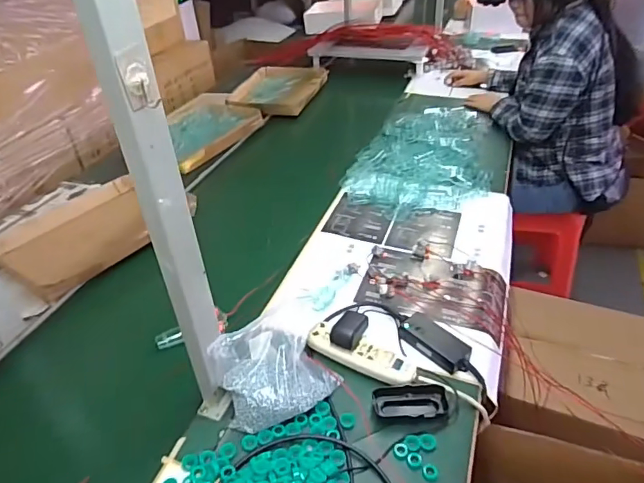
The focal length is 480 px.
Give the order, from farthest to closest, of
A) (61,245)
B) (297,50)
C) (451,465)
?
(297,50) > (61,245) > (451,465)

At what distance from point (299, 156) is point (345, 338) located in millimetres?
1075

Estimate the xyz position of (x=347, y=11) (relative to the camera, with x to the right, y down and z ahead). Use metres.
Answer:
(0.127, -1.129, 2.348)

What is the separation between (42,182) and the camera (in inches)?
56.28

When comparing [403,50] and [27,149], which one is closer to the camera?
[27,149]

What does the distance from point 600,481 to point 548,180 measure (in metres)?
0.888

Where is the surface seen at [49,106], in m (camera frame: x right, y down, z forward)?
(-0.809, -0.402, 1.422)

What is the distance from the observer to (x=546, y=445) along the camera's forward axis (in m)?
1.003

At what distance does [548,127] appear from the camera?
4.530 ft

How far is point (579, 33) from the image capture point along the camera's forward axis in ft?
4.100

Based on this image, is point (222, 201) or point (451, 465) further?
point (222, 201)

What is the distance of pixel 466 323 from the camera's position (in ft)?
2.873

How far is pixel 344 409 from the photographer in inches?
29.61

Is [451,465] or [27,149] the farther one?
[27,149]

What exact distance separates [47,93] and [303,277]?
1.015 meters

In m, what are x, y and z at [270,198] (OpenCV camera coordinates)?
(-0.179, -0.148, 1.665)

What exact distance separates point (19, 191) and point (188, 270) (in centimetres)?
104.4

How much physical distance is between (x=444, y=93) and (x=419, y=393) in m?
1.375

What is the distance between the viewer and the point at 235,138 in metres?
1.503

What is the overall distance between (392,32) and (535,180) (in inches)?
37.49

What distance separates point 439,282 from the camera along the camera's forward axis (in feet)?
3.118

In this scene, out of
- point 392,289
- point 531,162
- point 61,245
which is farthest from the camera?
point 531,162

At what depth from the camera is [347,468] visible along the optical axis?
66.2 cm
